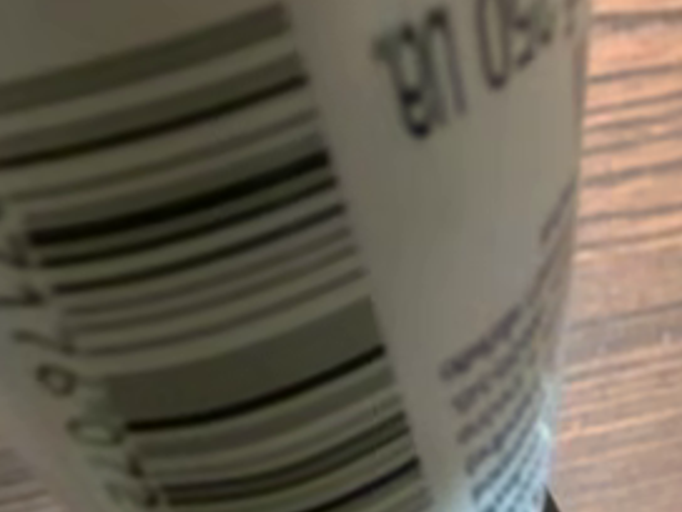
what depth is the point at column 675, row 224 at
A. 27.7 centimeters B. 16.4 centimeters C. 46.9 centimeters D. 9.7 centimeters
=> B
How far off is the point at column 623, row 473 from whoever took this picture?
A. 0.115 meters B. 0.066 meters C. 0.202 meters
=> C
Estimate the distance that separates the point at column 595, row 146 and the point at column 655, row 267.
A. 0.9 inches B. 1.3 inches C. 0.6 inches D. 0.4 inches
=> B
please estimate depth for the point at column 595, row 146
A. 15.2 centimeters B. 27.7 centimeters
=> A
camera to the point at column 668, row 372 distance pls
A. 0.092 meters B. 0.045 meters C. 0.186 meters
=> C
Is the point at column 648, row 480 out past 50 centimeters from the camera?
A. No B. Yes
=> A
